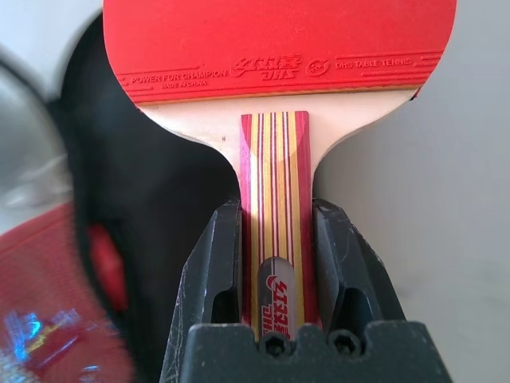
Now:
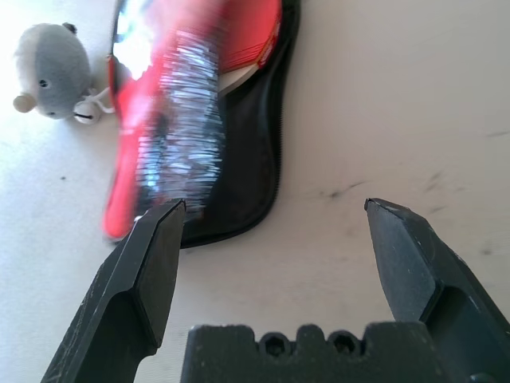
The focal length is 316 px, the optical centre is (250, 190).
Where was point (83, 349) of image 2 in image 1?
on the gripper
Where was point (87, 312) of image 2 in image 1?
on the gripper
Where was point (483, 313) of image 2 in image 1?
on the gripper
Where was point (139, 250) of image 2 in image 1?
on the gripper
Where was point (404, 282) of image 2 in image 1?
on the gripper
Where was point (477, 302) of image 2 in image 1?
on the gripper
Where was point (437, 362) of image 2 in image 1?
on the gripper
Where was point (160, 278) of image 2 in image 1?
on the gripper
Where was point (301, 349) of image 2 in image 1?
on the gripper
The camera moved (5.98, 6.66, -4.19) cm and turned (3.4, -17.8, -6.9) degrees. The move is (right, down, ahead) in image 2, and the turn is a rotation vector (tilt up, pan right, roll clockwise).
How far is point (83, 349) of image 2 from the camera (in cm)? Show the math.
Same point in image 1: it moves with the camera, so can't triangulate
Estimated depth: about 6.4 cm
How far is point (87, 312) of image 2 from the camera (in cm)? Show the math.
Same point in image 1: it moves with the camera, so can't triangulate
Estimated depth: about 7.1 cm
